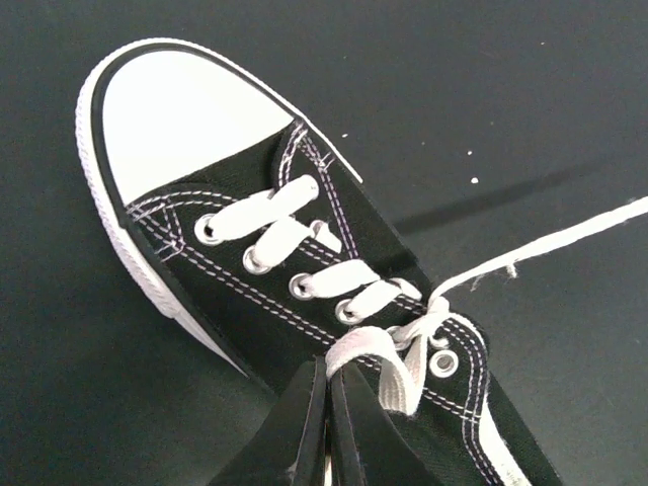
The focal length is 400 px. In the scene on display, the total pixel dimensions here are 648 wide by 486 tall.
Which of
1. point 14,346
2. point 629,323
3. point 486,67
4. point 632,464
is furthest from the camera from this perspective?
point 486,67

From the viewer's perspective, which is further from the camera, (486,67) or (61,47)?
(486,67)

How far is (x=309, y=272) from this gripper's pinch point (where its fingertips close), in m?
0.038

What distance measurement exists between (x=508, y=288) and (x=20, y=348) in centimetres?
21.0

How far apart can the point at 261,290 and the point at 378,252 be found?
5.1 cm

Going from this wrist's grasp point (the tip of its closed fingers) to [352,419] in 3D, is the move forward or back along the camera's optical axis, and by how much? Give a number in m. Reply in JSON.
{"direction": "back", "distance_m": 0.032}

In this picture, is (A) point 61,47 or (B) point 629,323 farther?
(B) point 629,323

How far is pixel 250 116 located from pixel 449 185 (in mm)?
119

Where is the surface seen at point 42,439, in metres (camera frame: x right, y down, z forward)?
(-0.087, 0.060, 0.122)

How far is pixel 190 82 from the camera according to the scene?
0.133 m

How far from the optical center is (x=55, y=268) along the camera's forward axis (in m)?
0.136

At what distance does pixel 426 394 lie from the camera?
5.03 inches

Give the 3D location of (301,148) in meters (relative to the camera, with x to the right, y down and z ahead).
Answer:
(-0.008, -0.036, 0.146)

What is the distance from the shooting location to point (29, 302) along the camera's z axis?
0.131 metres

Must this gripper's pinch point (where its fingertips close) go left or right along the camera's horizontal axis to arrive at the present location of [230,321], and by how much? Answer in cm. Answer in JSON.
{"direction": "left", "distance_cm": 3.0}

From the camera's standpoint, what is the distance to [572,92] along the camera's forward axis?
282 millimetres

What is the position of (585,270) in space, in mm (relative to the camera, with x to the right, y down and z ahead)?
(154, 14, 232)

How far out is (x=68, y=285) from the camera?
136 mm

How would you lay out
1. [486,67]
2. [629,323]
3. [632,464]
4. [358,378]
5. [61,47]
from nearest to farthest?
1. [358,378]
2. [61,47]
3. [632,464]
4. [629,323]
5. [486,67]

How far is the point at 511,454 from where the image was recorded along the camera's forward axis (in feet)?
0.463

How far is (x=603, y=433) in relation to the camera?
0.201 metres

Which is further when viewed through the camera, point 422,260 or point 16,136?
point 422,260

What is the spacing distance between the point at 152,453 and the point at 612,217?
0.288 meters

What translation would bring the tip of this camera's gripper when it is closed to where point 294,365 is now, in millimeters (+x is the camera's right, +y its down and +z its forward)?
(-10, 4, 29)

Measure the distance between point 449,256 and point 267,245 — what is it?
0.369 feet

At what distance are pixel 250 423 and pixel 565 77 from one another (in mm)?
309

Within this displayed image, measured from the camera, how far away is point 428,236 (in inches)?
7.80
